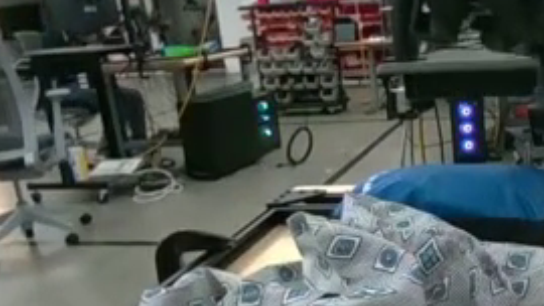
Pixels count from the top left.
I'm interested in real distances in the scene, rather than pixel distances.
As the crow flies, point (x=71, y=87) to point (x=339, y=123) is 2.4m.
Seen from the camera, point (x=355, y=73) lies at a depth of 5.9m.
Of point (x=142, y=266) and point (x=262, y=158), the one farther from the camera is point (x=262, y=158).
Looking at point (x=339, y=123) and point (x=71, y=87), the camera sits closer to point (x=71, y=87).
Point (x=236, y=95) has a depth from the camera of 5.2m.
